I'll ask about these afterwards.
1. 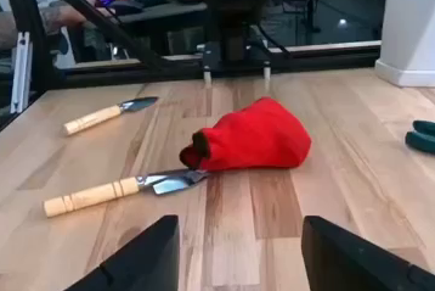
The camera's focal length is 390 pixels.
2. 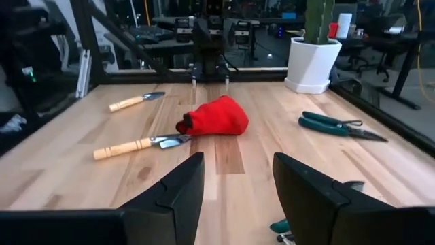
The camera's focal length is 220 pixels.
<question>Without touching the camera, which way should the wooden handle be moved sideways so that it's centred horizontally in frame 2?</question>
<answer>right</answer>
